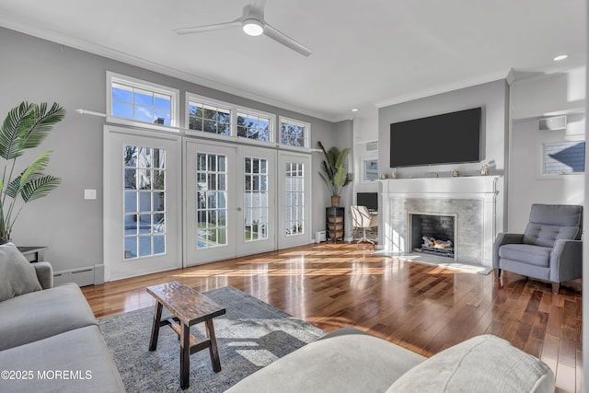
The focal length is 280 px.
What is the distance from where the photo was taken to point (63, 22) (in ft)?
9.63

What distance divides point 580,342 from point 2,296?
161 inches

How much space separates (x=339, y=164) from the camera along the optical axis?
21.1 ft

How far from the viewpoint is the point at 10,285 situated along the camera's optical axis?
185cm

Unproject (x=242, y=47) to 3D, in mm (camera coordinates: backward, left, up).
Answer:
(-3416, 634, 1817)

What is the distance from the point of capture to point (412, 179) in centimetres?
501

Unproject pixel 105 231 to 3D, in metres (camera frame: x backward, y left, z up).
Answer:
(-3.53, 2.38, -0.44)

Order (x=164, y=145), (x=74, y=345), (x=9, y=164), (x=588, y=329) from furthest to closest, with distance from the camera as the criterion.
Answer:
(x=164, y=145) → (x=9, y=164) → (x=74, y=345) → (x=588, y=329)

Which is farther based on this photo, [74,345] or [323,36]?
[323,36]

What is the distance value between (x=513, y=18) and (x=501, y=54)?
88cm

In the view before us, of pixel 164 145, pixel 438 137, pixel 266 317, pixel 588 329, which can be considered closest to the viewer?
pixel 588 329

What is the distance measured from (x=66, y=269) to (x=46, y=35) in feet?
8.68

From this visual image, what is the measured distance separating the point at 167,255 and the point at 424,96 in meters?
4.99

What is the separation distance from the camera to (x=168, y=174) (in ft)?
13.4

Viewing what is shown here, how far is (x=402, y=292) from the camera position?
3.21 m

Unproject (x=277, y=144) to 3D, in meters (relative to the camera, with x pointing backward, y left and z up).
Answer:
(-5.49, 0.33, 1.03)

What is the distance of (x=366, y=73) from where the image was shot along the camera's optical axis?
163 inches

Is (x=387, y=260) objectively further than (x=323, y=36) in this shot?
Yes

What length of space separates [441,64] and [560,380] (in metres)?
3.69

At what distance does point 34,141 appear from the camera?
9.41 feet

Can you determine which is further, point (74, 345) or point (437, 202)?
point (437, 202)

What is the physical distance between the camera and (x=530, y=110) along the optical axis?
4586 millimetres

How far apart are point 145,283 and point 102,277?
557 mm
